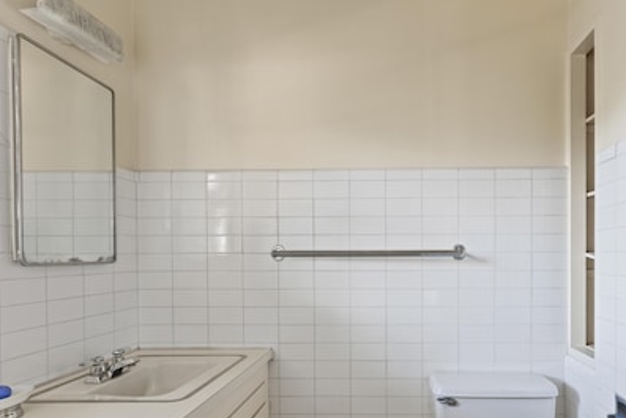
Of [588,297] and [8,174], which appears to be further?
[588,297]

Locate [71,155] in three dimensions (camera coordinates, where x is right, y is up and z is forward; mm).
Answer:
(-828, 176, 1893)

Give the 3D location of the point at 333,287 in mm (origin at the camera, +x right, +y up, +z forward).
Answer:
(95, -343, 2105)

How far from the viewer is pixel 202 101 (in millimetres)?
2276

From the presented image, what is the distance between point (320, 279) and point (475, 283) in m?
0.66

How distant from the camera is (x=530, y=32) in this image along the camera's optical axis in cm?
205

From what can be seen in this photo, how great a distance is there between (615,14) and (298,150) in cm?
128

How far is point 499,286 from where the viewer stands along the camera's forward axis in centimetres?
198

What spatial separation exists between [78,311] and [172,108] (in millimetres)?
939

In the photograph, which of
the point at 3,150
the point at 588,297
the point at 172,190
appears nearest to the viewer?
the point at 3,150

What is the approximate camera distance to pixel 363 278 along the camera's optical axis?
209 centimetres

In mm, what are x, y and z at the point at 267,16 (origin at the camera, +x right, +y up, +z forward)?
(-178, 813, 2252)

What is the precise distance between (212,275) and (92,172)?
23.8 inches

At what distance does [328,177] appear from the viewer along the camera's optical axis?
2.15m

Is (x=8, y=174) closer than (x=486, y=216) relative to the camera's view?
Yes

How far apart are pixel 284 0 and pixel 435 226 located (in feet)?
3.81

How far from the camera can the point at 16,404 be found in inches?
52.2

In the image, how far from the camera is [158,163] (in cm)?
230

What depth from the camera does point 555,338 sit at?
6.31 feet

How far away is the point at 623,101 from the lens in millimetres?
1485

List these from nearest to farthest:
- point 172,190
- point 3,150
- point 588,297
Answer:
point 3,150 → point 588,297 → point 172,190

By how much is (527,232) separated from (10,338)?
186 cm
